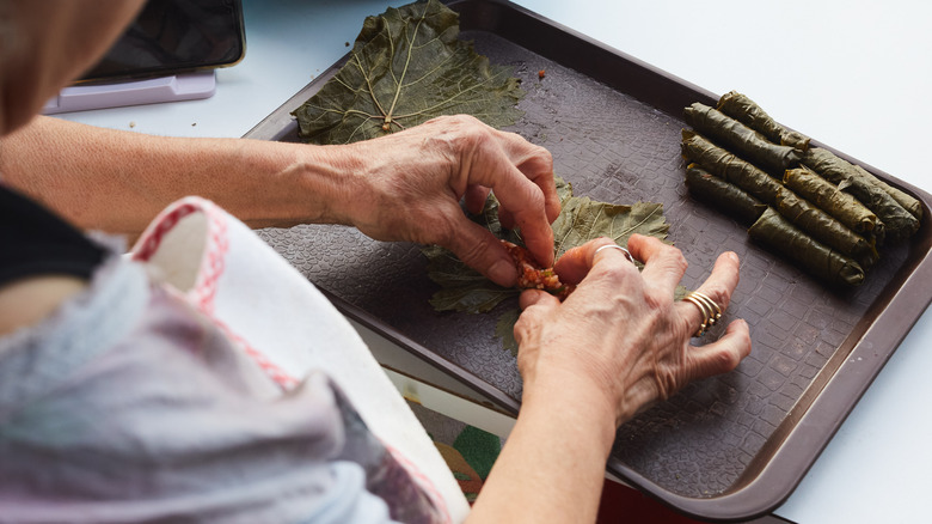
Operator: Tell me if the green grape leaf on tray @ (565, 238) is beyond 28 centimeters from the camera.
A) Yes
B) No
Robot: A
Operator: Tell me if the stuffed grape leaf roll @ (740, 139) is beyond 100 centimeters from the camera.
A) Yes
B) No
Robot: B
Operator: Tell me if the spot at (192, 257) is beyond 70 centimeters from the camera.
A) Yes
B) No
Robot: B
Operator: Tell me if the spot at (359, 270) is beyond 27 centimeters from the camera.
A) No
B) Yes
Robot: B
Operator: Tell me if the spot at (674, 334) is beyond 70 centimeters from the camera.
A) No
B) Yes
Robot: A
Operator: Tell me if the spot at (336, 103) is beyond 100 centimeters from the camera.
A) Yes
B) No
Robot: B
